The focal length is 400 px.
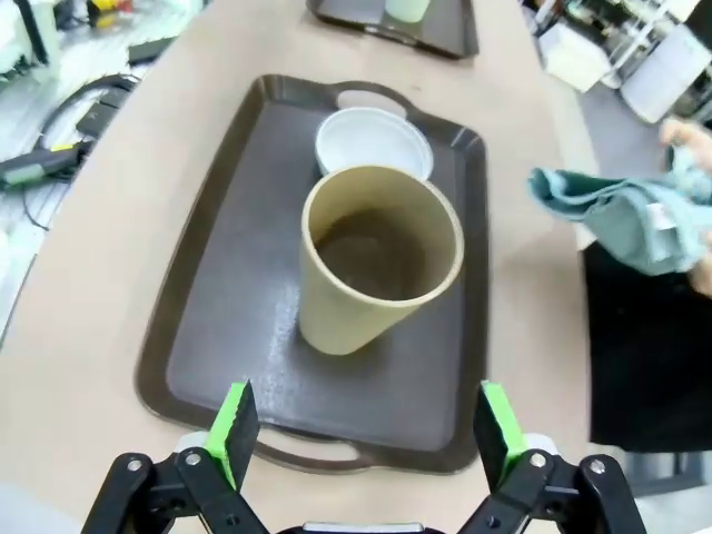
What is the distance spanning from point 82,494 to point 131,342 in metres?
0.144

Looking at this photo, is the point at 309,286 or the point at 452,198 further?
the point at 452,198

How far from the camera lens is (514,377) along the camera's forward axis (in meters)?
0.369

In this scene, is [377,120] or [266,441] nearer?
[266,441]

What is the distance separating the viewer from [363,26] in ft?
1.738

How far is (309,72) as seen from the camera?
0.483 metres

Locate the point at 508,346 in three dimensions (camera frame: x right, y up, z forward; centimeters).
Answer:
(14.8, -6.9, 38.2)

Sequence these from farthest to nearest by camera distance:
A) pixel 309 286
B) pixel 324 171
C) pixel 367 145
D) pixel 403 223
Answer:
pixel 367 145 → pixel 324 171 → pixel 403 223 → pixel 309 286

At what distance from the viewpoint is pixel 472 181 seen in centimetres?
44.7

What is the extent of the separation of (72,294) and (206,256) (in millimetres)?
137

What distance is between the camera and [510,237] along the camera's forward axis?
1.444 feet

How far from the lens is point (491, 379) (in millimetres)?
362

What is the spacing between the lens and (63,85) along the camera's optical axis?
22.15 inches

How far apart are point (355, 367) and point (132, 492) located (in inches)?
10.43

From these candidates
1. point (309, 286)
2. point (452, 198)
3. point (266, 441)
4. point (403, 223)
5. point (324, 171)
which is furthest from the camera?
point (452, 198)

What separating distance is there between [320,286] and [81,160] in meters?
0.515

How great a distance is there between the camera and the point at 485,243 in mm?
394

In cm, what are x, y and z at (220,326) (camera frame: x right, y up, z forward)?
(-11.8, -4.1, 32.5)

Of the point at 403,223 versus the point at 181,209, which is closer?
the point at 403,223

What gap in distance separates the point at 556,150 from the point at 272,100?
1.347 ft

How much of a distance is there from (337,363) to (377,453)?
8.2 centimetres

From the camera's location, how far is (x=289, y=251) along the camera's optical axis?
36.7 centimetres

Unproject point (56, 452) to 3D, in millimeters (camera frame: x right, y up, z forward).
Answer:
(-258, -148, 249)
